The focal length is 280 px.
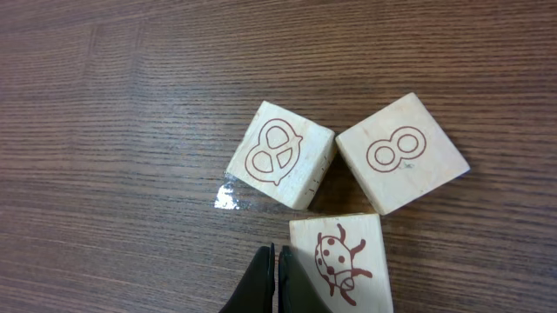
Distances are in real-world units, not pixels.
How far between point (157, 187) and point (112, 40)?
0.099 meters

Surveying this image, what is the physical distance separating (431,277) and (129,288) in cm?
13.8

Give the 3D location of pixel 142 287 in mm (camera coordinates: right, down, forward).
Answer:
(-66, 65, 138)

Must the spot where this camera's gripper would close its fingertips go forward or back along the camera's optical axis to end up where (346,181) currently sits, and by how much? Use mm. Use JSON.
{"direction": "forward", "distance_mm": 27}

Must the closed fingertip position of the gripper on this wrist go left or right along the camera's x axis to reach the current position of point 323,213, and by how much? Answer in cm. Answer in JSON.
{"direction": "right", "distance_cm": 2.1}

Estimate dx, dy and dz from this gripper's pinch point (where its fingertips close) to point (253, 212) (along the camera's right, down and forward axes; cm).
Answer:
(-1.0, -0.9, 3.5)

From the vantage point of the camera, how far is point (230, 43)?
150mm

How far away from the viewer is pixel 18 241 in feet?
0.537

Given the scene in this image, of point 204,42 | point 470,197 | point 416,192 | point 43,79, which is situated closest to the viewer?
point 416,192

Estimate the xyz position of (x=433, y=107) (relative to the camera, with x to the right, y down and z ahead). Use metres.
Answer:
(0.066, -0.020, 0.118)

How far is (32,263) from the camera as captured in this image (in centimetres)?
15.8

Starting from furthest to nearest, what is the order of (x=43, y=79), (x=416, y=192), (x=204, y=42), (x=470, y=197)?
(x=43, y=79) → (x=204, y=42) → (x=470, y=197) → (x=416, y=192)

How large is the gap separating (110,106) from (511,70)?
0.199 m

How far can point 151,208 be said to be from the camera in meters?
0.145

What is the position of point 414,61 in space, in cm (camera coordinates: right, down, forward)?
(6.1, -4.2, 12.3)

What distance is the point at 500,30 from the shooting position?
11.6 centimetres

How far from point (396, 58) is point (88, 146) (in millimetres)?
171

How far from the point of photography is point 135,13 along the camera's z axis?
0.171 m

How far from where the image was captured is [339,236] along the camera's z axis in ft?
0.296

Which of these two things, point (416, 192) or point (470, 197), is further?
point (470, 197)

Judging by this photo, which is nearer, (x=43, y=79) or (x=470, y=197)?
(x=470, y=197)

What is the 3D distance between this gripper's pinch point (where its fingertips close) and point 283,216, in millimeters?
33

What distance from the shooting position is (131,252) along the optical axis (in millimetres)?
143

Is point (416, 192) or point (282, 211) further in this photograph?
point (282, 211)

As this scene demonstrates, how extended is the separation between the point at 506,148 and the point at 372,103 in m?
0.053

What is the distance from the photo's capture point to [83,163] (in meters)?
0.161

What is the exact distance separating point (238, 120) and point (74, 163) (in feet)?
0.342
